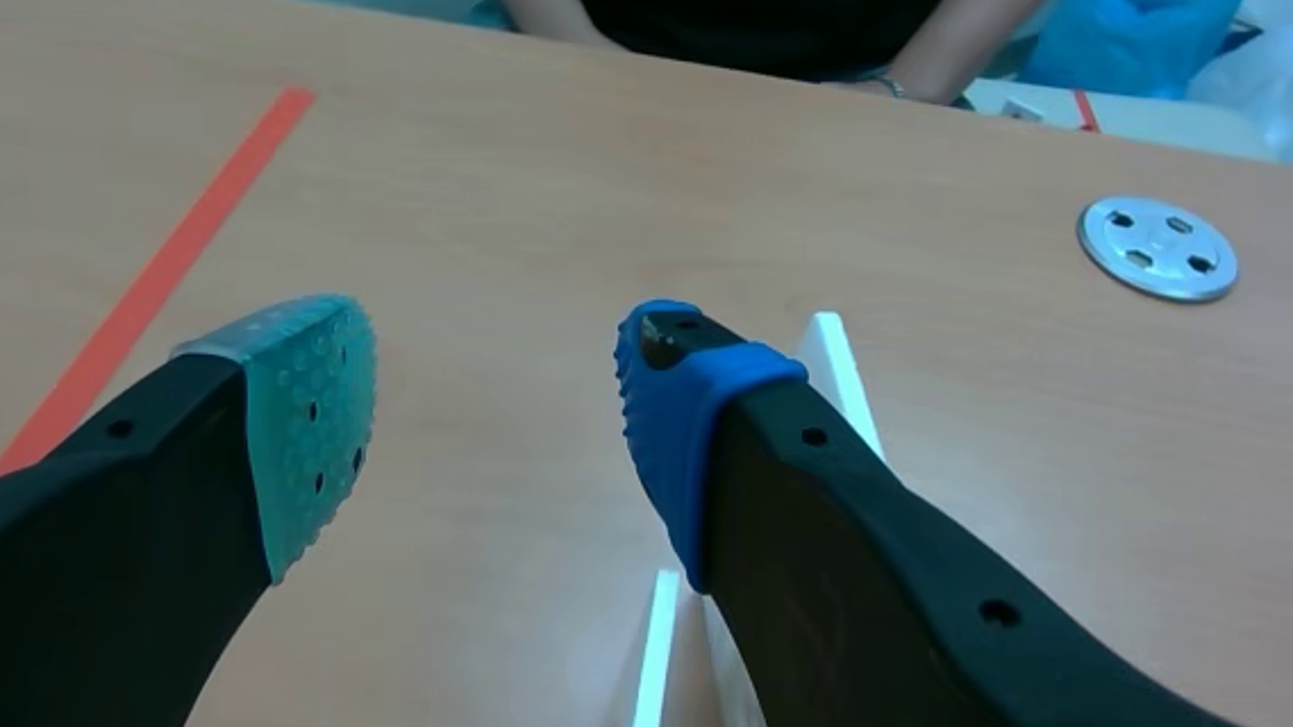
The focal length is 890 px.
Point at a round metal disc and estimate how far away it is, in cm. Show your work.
Location: (1160, 248)
Endpoints: (1078, 224), (1236, 273)
Apparent size = √((1236 − 1078)² + (273 − 224)²) = 165 px
Real size ≈ 8.2 cm
Depth = focal length × real size ÷ apparent size = 890 × 8.2 ÷ 165 = 44.2 cm
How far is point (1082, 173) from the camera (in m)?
0.516
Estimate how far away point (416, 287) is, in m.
0.421
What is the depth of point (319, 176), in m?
0.468
